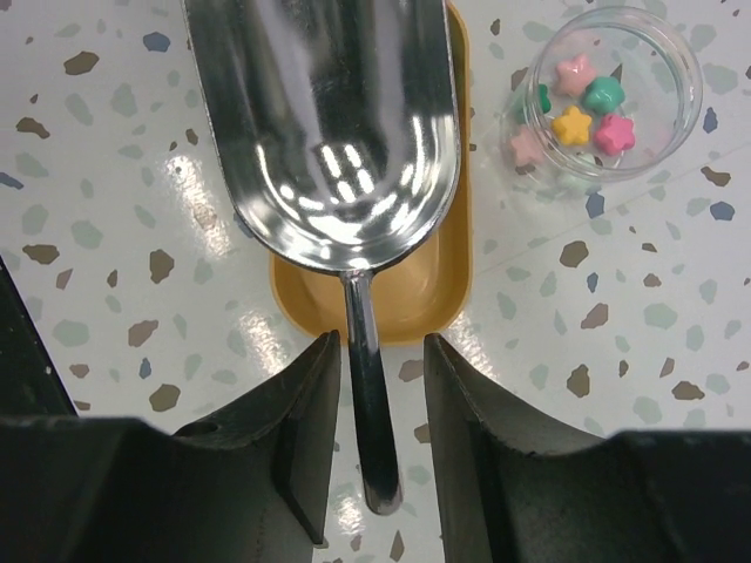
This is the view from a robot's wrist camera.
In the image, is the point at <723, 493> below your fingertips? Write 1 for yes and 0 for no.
1
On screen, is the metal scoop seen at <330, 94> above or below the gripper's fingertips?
Above
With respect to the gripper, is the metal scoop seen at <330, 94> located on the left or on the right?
Left
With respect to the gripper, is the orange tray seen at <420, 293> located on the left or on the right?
Right
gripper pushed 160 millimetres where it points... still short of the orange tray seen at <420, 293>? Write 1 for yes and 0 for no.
0
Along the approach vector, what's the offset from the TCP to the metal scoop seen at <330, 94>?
Approximately 36 millimetres
